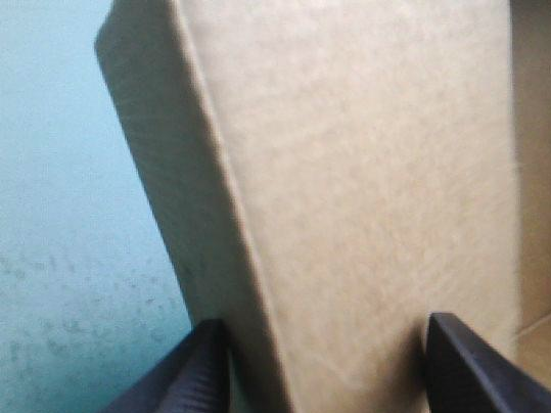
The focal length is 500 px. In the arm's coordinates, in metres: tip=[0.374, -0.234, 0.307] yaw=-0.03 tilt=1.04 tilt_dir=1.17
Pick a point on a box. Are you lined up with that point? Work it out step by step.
Box: at (368, 204)
Spot straight below the gripper: (329, 352)
Error right in the picture ~ -0.010 m, after correcting for the viewing angle (in raw pixels, the point is right of the landing spot)
Error up in the picture ~ 0.020 m
Picture right, in the arm's axes = (cos(yaw), sin(yaw)) = (cos(-0.03), sin(-0.03)) = (1.000, -0.030)
Picture up, in the arm's axes = (-sin(yaw), cos(yaw)) = (0.030, 1.000)
Move = error right * picture right + error up * picture up = -0.010 * (1.000, -0.030) + 0.020 * (0.030, 1.000) = (-0.009, 0.020) m
Goal = tip + move = (0.374, -0.234) + (-0.009, 0.020) = (0.365, -0.214) m
Distance to move = sqrt((-0.009)**2 + 0.020**2) = 0.022 m
Lined up (within 0.02 m)? 0.022 >= 0.02, so no
